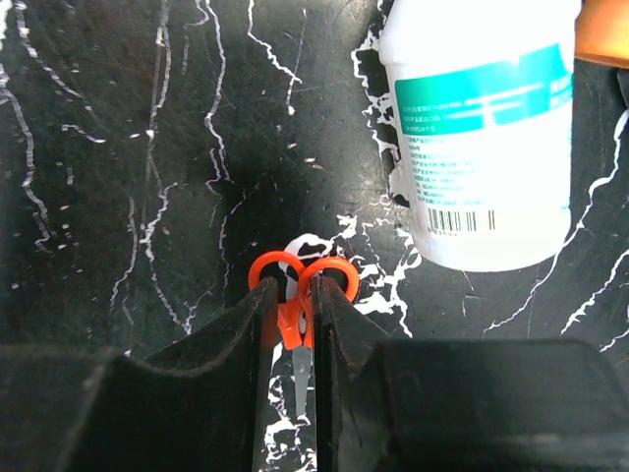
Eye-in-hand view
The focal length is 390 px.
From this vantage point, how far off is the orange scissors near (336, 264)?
15 centimeters
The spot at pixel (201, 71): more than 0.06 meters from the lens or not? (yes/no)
Yes
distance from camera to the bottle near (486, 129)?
9 centimeters
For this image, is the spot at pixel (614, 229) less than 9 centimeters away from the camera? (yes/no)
No
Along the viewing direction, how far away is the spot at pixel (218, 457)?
7 centimeters
